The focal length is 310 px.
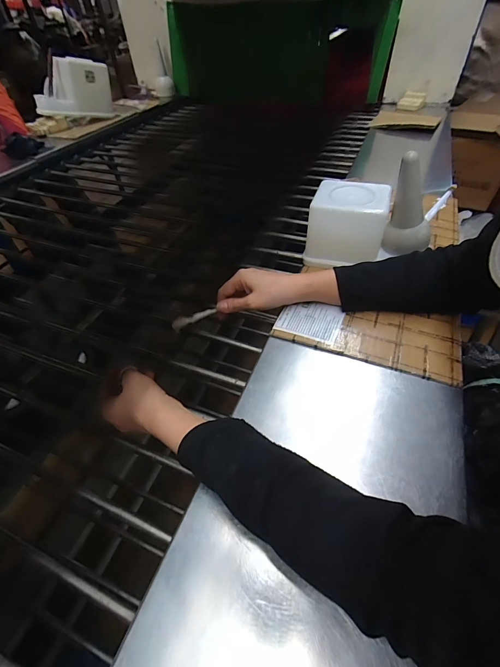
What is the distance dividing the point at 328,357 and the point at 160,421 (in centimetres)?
21.9

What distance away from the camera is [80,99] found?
3.833ft

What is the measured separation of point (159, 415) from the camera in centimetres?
30.2

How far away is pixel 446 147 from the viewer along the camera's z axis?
1274 millimetres

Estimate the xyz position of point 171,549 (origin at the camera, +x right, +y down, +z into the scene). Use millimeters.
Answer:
(-67, 185, 268)

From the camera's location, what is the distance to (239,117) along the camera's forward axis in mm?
1479

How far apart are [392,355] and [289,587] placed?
266 mm

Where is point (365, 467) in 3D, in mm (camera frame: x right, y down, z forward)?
(113, 130, 305)

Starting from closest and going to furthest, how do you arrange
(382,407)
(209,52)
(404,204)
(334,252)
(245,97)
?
(382,407) < (404,204) < (334,252) < (209,52) < (245,97)

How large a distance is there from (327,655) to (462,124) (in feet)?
5.407

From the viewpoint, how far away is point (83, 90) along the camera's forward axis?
3.840 feet

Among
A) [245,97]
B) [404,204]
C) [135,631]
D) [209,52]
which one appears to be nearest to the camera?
[135,631]

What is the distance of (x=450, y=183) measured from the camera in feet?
4.516

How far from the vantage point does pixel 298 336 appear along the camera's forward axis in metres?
0.415

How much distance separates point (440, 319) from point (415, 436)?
0.604 ft

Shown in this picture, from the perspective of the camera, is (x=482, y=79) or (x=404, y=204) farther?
(x=482, y=79)

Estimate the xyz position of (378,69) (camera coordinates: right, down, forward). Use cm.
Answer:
(50.2, -103.6, 122.8)

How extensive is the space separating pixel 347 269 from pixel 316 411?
202mm

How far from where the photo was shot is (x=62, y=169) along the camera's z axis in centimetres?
102.2

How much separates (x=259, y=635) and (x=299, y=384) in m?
0.224

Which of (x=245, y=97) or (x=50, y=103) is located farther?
(x=245, y=97)

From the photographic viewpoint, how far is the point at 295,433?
0.336 m
